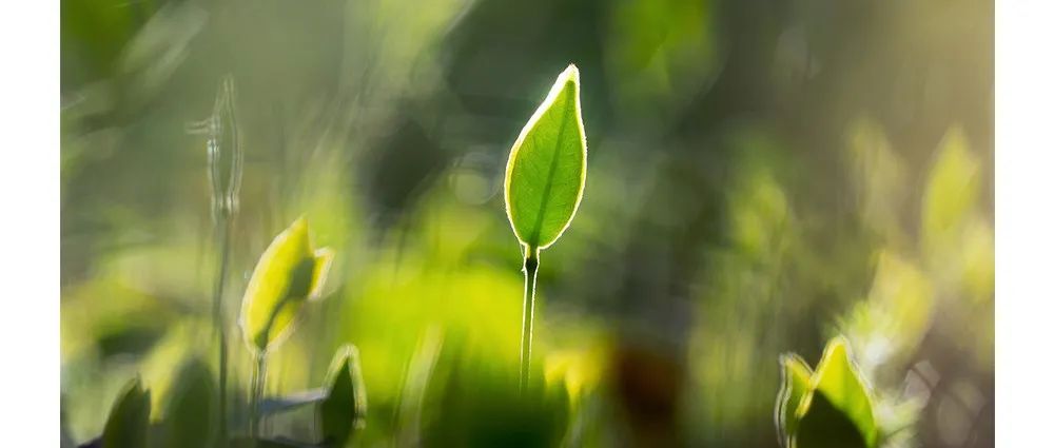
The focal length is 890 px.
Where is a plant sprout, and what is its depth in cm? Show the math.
Pixel: (546, 184)
Opposite edges: (521, 387), (571, 64)
Size in the image = sqrt((571 - 521)**2 + (387 - 64)**2) = 327 px
Actual size ~ 7.3 cm
Depth = focal length * actual size / size in the image = 890 * 7.3 / 327 = 19.9 cm
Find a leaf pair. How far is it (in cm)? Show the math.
Pixel: (282, 285)
Opposite edges: (250, 345), (307, 221)
Size in the image = sqrt((307 - 250)**2 + (345 - 221)**2) = 136 px
Actual size ~ 3.0 cm
Depth = focal length * actual size / size in the image = 890 * 3.0 / 136 = 19.6 cm
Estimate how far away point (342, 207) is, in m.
0.20
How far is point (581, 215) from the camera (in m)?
0.20
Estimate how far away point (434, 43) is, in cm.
19.9
